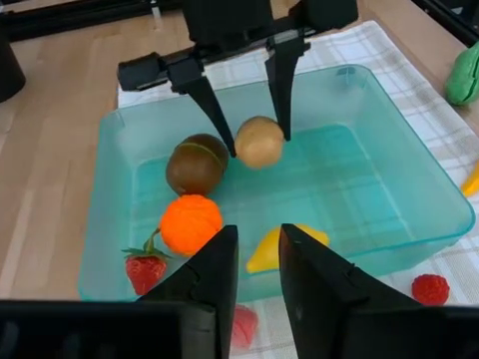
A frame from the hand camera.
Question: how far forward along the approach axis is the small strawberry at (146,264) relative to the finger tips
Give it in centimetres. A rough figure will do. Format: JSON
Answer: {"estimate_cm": 11}

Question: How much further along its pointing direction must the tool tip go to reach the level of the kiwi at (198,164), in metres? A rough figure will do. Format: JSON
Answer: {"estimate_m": 0.17}

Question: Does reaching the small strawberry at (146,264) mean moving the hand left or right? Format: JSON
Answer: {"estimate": "left"}

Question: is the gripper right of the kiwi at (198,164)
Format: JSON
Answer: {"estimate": true}

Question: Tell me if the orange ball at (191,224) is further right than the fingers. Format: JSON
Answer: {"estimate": false}

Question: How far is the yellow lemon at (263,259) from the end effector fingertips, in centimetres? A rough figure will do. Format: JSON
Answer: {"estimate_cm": 13}

